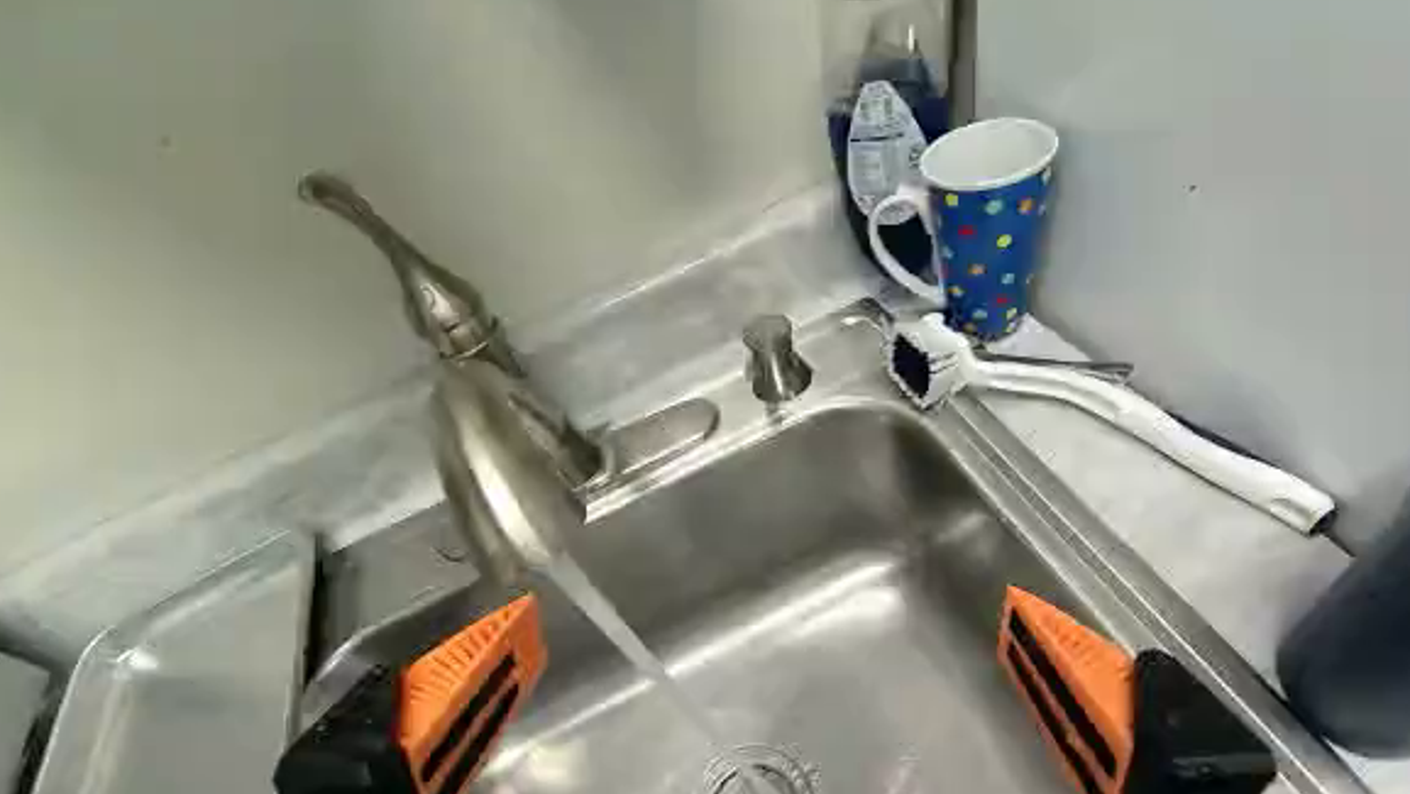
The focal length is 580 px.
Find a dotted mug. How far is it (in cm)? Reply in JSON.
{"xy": [978, 199], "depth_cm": 37.7}
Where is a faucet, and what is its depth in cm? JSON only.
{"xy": [524, 467], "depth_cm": 24.4}
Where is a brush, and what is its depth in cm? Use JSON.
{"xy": [929, 357], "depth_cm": 42.0}
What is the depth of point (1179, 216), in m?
0.334
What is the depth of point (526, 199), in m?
0.443
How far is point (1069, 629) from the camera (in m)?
0.151
